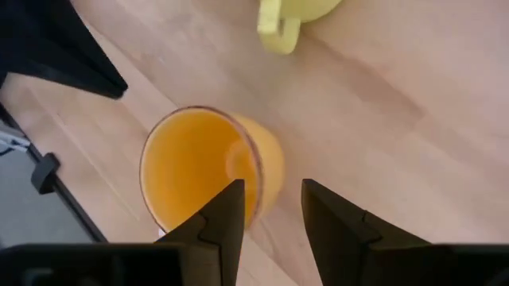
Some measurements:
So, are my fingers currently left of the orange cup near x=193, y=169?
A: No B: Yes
A
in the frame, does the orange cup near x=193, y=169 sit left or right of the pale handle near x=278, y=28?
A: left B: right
A
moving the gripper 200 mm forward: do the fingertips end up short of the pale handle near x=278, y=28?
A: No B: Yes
A
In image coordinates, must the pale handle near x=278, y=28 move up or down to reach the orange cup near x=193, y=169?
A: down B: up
A
